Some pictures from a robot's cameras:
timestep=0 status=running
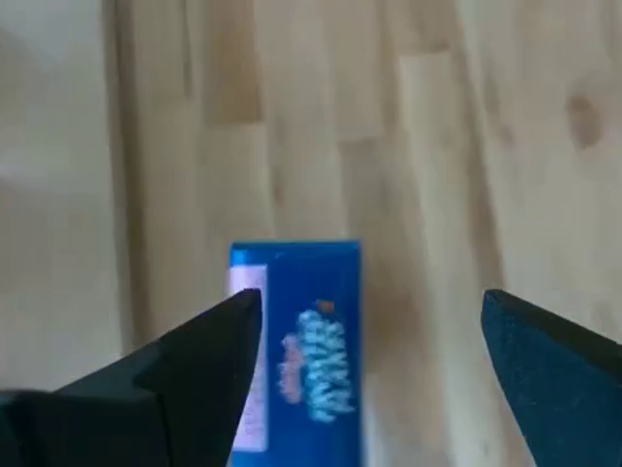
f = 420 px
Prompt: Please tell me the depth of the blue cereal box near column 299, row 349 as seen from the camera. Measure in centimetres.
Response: 12 centimeters from the camera.

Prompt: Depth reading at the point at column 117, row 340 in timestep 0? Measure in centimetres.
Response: Close to 21 centimeters.

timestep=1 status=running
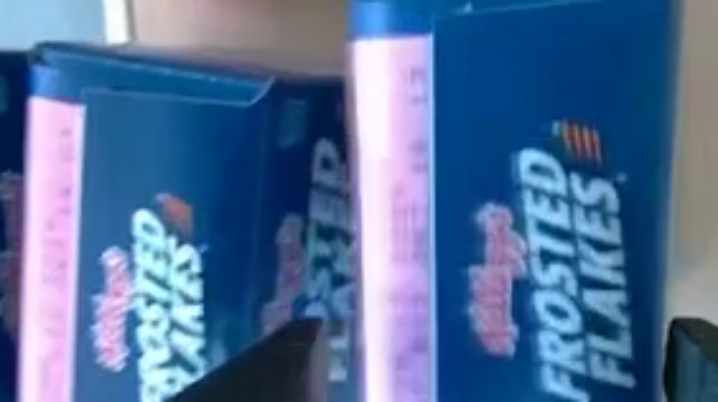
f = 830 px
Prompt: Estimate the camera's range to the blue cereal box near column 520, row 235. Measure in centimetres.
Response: The blue cereal box near column 520, row 235 sits about 10 centimeters away.

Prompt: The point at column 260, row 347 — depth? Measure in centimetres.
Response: About 9 centimeters.

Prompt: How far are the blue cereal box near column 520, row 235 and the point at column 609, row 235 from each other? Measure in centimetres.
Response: Around 1 centimeter.

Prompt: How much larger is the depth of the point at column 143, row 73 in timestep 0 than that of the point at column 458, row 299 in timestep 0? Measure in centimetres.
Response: 4 centimeters.

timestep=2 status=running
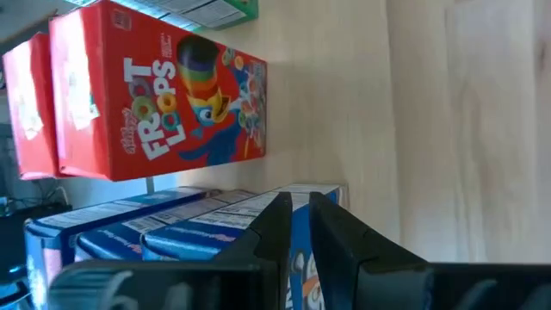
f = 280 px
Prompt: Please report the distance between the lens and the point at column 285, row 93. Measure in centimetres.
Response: Maybe 20 centimeters.

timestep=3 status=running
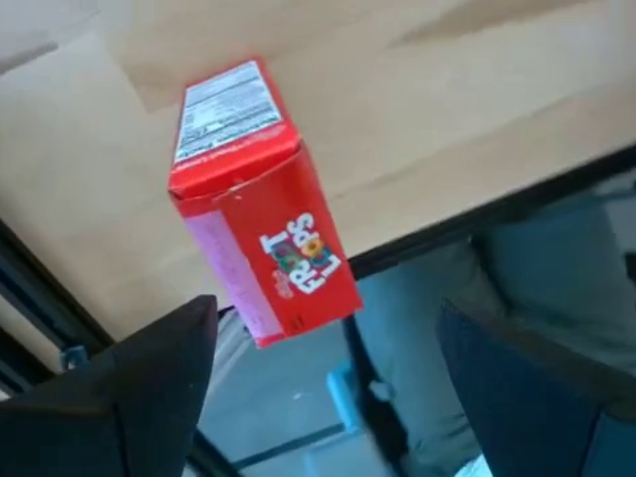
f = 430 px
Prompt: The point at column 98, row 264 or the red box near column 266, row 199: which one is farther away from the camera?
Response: It's the point at column 98, row 264.

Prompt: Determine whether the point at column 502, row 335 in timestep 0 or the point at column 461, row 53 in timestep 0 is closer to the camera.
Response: The point at column 502, row 335 in timestep 0 is nearer the lens.

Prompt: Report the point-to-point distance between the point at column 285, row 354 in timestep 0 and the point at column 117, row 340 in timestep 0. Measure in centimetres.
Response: Looks like 13 centimeters.

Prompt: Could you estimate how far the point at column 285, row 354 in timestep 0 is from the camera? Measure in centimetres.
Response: About 12 centimeters.

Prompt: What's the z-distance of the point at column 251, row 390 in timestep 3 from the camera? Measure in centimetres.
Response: Close to 35 centimeters.

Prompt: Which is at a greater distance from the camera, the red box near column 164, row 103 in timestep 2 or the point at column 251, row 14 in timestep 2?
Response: The point at column 251, row 14 in timestep 2 is more distant.

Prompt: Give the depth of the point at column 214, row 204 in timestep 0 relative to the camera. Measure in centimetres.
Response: 26 centimeters or so.

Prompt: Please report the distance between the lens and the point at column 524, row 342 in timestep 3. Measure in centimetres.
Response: It's 8 centimeters away.

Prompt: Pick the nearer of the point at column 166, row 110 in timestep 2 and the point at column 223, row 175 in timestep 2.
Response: The point at column 166, row 110 in timestep 2 is closest.

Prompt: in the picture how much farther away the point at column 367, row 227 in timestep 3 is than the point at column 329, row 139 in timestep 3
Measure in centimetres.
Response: by 4 centimeters

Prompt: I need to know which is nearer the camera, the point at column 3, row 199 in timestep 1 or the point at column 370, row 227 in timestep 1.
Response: The point at column 370, row 227 in timestep 1, it seems.

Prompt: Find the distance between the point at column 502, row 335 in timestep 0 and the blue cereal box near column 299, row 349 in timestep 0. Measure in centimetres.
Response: It comes to 6 centimeters.

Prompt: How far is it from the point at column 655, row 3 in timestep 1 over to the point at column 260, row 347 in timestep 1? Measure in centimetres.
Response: 6 centimeters or so.

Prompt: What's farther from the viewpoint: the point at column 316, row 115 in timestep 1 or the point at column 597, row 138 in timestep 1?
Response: the point at column 316, row 115 in timestep 1

